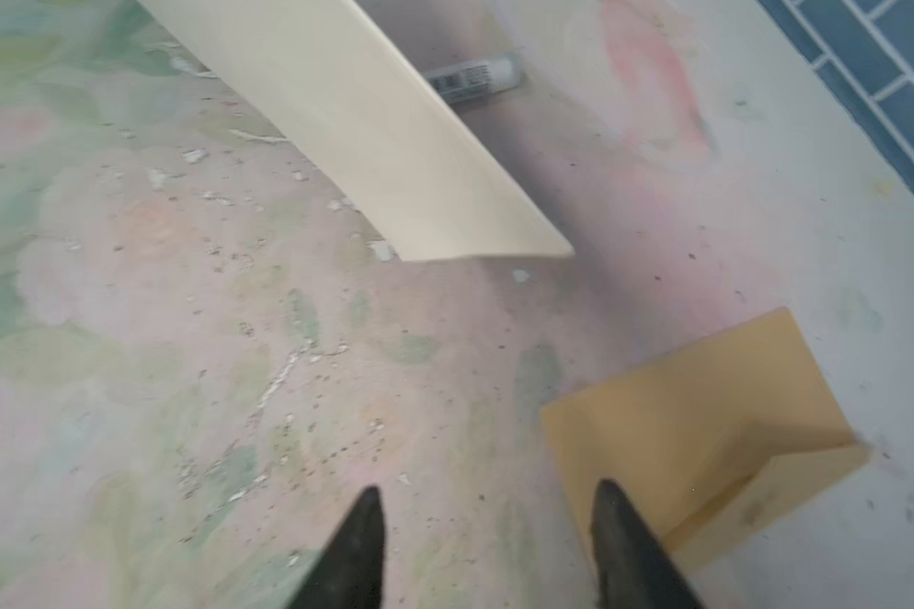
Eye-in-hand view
[request] How far is the small grey-capped stick @ (x=475, y=77) from me, looking through this camera? Tell me briefly.
[reply] Approximately 0.359 meters.
[request] How far is the envelope @ (x=699, y=416) from me, looking through this camera? Tell me briefly.
[reply] Approximately 0.323 meters.
[request] In tool terms, how much left/right and up/down until the tool tip points at the small grey-capped stick @ (x=475, y=77)? Reply in plain English.
[reply] Needs 0.001 meters left and 0.023 meters up to point at the small grey-capped stick @ (x=475, y=77).
[request] Does the envelope @ (x=699, y=416) lie on the left-hand or right-hand side of the gripper? Tell me briefly.
[reply] Pretty sure it's right.
